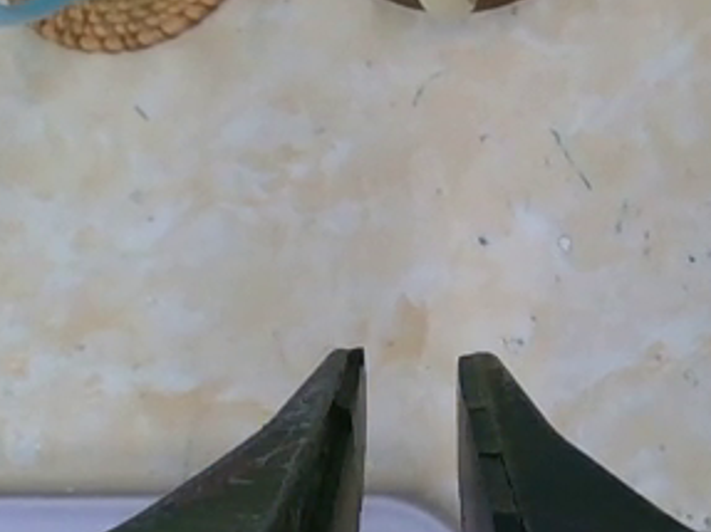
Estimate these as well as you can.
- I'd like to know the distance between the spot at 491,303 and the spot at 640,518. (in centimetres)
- 22.1 cm.
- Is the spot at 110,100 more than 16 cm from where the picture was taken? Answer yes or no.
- Yes.
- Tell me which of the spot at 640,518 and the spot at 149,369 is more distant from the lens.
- The spot at 149,369.
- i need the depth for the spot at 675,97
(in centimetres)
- 30.6 cm.
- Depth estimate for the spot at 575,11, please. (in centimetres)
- 32.1 cm.
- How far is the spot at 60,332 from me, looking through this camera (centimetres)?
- 33.8 cm.
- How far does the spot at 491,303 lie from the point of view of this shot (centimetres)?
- 30.5 cm.
